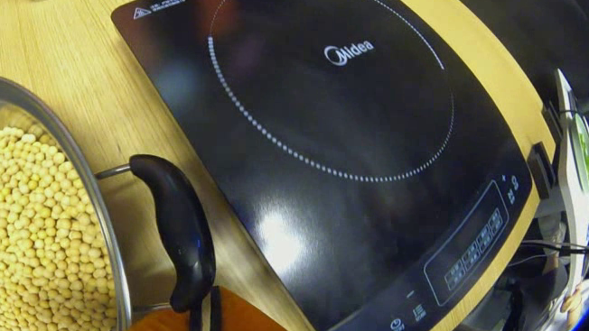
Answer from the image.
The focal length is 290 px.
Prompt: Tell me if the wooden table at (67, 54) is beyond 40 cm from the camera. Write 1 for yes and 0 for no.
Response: 0

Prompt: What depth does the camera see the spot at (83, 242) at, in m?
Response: 0.128 m

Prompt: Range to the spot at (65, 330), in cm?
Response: 10.4 cm

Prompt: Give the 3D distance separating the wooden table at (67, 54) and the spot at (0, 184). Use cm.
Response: 13.6 cm

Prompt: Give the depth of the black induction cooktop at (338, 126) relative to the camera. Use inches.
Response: 5.7 in

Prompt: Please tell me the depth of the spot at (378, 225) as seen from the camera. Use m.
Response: 0.135 m

